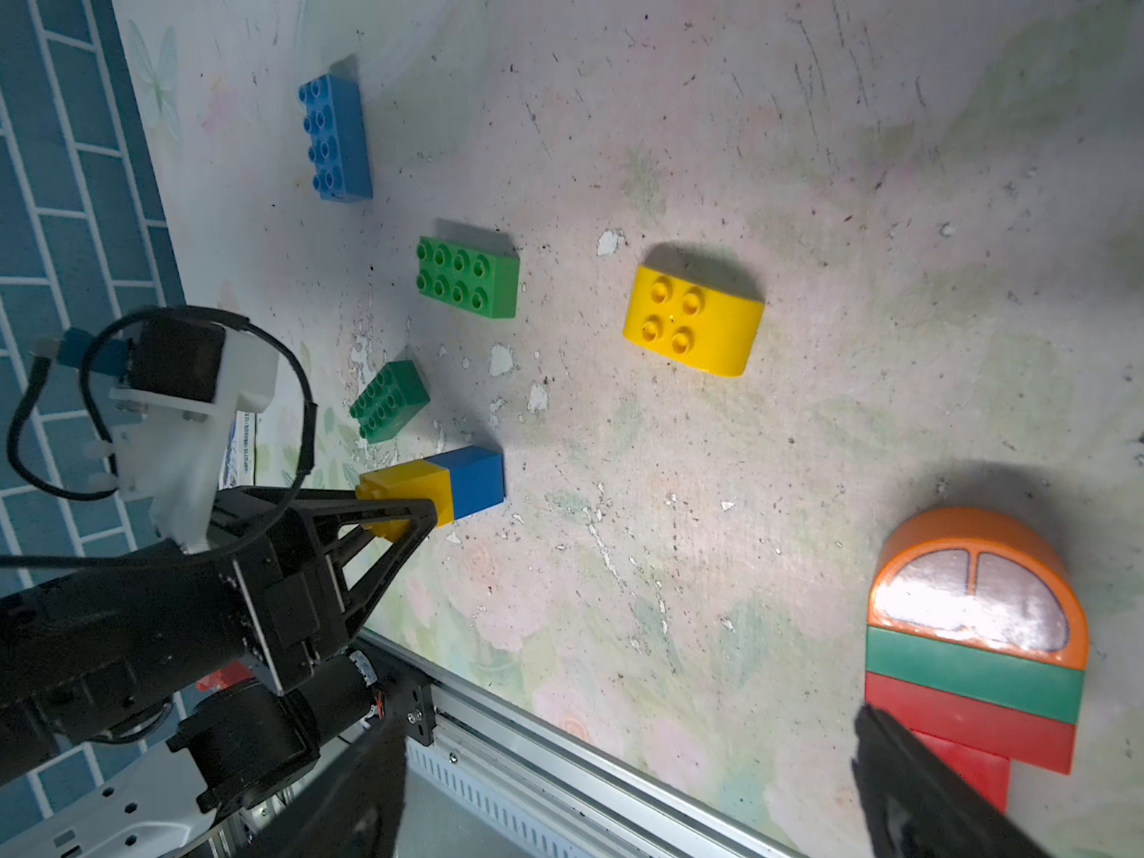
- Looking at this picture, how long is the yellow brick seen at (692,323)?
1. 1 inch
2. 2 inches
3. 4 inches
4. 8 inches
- 2.
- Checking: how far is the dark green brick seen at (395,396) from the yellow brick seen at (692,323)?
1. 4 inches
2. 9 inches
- 2.
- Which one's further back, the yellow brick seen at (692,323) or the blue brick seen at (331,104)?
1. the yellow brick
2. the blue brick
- 2.
